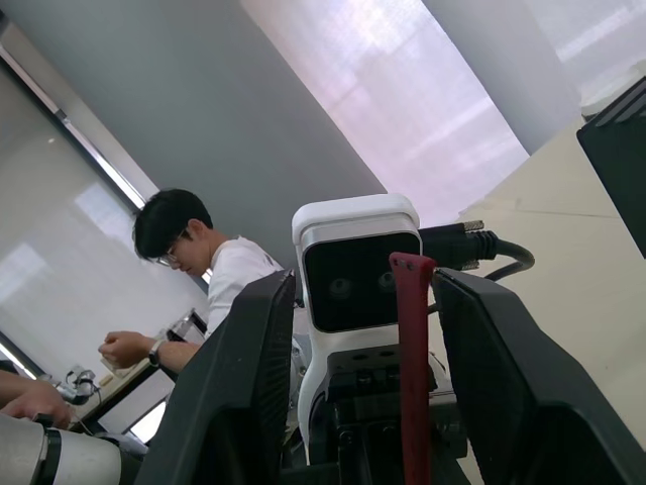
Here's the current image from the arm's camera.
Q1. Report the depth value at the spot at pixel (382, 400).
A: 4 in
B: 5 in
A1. B

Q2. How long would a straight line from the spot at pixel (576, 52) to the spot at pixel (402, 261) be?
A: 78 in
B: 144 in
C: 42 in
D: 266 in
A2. C

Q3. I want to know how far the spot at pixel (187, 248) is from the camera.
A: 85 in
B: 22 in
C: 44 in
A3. C

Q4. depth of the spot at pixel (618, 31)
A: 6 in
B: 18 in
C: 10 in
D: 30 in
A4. D

